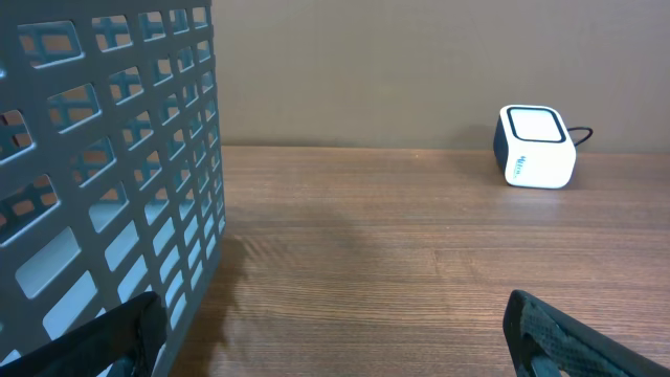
Query: How far ahead of the fingertips, along the gripper's axis, is the basket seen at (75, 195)?
Result: About 4.6 cm
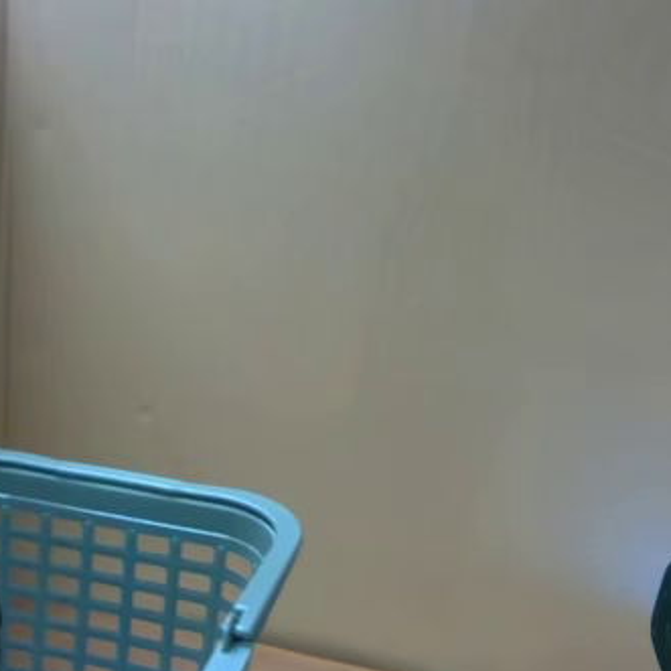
Query: How far ahead of the fingertips, along the gripper's axis, is the basket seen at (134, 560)?
Result: About 30.6 cm
